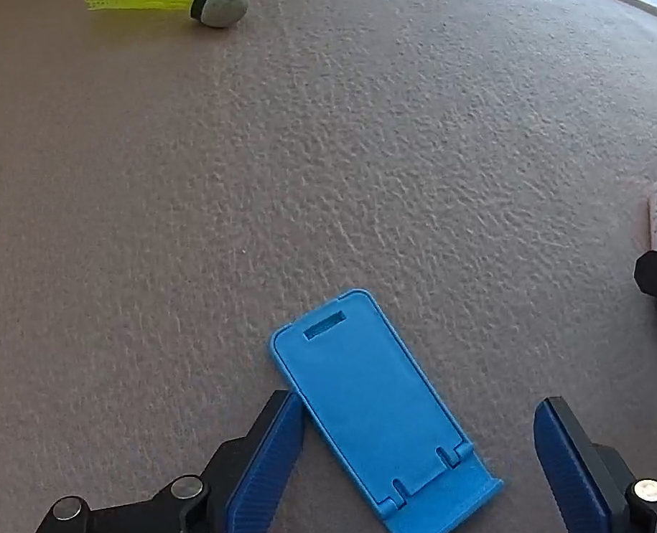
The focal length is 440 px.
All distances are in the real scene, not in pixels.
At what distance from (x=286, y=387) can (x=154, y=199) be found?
3.14 inches

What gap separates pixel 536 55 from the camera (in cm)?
21.8

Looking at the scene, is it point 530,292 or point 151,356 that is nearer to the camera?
point 151,356

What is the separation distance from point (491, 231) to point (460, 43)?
11.7 centimetres

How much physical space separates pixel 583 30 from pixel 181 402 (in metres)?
0.331

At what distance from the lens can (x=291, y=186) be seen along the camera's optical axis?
0.157 m

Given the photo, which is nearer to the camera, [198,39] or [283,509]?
[283,509]

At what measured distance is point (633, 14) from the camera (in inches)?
11.34

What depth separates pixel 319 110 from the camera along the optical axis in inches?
6.83

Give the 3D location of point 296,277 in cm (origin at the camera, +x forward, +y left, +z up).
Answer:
(14.4, 1.0, -0.3)

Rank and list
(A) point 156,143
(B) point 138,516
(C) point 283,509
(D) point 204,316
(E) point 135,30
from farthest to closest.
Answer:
(E) point 135,30, (A) point 156,143, (D) point 204,316, (C) point 283,509, (B) point 138,516

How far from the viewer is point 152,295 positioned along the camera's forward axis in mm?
135

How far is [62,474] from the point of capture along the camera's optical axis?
0.355 ft

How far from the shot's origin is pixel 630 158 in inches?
7.71

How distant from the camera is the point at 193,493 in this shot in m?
0.076

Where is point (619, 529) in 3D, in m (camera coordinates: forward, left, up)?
(0.055, -0.049, -0.048)

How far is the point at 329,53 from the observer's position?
0.622ft

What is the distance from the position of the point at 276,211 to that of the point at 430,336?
67 mm

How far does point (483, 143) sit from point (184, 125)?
0.414ft

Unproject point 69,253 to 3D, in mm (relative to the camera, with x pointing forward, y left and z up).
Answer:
(136, 92, 5)

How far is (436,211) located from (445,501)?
10.2 cm

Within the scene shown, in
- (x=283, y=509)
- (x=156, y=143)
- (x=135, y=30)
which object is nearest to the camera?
(x=283, y=509)

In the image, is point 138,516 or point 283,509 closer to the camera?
point 138,516
